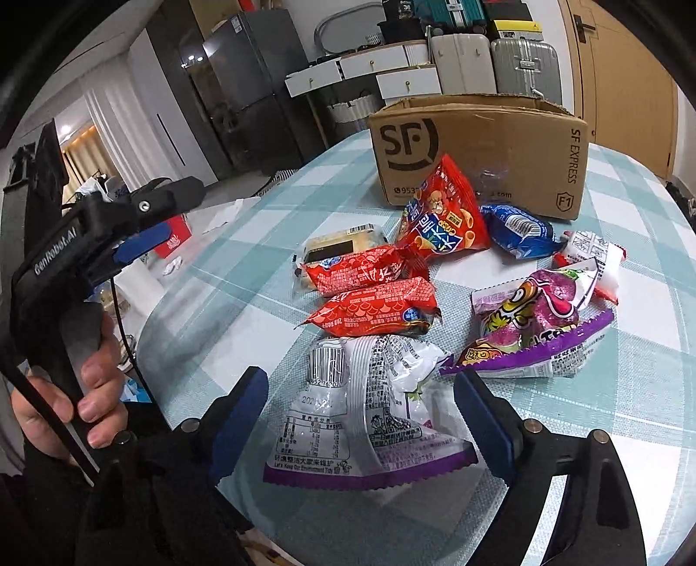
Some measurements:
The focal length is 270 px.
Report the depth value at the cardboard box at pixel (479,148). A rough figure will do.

approximately 8 inches

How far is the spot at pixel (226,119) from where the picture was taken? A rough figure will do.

approximately 75 inches

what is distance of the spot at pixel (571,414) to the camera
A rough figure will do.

approximately 4 inches

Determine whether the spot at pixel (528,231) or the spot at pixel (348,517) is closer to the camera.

the spot at pixel (348,517)

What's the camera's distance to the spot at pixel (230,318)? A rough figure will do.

approximately 10 inches

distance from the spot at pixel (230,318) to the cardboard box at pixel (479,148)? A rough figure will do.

approximately 12 inches

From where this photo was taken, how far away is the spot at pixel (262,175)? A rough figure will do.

approximately 92 inches

